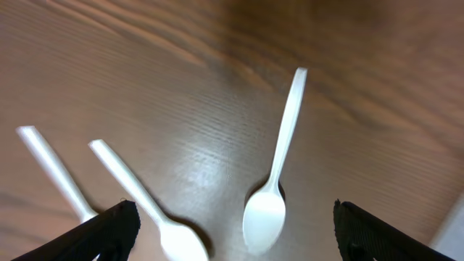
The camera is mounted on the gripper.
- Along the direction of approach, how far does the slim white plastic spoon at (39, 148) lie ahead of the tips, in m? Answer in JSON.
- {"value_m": 0.123}
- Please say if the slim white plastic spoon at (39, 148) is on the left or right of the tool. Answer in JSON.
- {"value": "left"}
